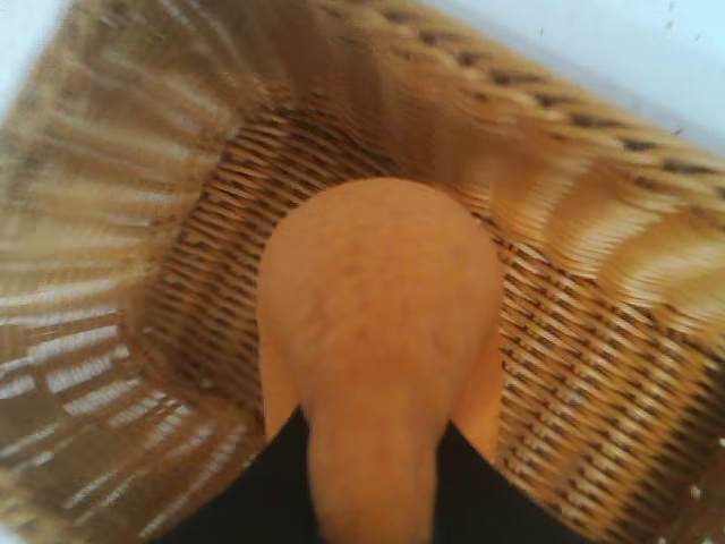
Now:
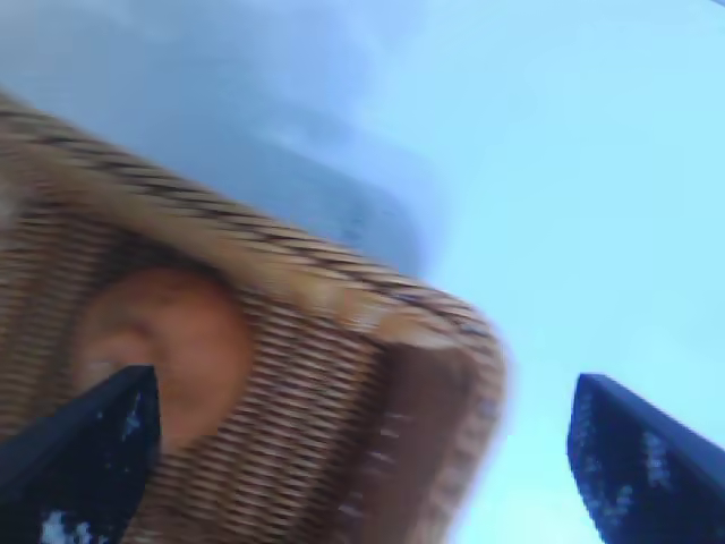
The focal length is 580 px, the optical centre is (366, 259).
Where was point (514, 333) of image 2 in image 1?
out of view
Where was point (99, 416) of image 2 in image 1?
on the gripper
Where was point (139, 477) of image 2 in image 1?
on the gripper
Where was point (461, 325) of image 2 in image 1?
out of view
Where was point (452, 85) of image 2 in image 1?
out of view
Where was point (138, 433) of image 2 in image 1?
on the gripper
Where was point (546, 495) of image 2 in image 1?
out of view
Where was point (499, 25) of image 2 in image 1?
out of view
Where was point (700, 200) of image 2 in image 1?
out of view
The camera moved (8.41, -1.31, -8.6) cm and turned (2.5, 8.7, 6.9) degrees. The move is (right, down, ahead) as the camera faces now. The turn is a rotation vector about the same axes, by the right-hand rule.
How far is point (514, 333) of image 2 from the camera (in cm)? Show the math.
In image 1: out of view, so can't triangulate
Depth: about 32.0 cm
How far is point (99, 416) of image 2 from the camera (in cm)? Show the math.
In image 1: it moves with the camera, so can't triangulate
Depth: about 9.6 cm
